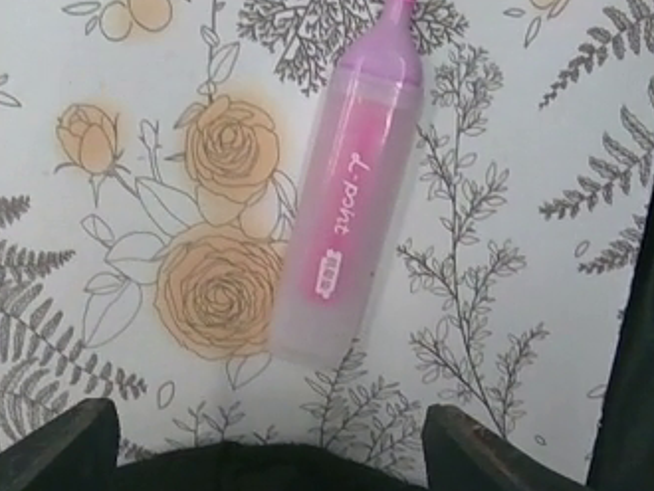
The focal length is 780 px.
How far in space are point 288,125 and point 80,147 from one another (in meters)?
0.058

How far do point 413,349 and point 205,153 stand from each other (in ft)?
0.266

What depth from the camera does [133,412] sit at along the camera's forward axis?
0.229m

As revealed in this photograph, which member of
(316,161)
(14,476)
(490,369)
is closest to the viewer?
(14,476)

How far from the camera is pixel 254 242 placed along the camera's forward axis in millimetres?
220

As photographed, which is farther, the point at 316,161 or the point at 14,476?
the point at 316,161

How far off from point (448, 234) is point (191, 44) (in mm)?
87

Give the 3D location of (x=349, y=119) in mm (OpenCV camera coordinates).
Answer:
(5, -31, 199)

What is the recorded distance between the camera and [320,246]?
0.674 ft

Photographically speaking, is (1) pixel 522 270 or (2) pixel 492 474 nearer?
(2) pixel 492 474

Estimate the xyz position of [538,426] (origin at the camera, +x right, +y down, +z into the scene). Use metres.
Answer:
(0.062, 0.054, 0.229)

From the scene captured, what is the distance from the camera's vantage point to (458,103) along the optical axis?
0.702 feet

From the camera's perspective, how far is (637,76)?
0.698ft

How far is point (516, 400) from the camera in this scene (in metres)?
0.228

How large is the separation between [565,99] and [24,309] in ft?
0.533

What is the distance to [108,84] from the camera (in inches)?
8.37

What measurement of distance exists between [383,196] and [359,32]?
0.044 meters

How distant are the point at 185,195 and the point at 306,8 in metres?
0.059

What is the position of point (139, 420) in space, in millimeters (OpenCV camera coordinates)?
(-57, 53, 229)

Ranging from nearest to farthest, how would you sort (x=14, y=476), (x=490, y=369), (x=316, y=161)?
(x=14, y=476) < (x=316, y=161) < (x=490, y=369)

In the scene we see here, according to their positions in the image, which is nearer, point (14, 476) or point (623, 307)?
point (14, 476)

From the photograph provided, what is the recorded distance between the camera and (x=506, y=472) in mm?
104

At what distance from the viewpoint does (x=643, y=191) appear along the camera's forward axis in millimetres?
218
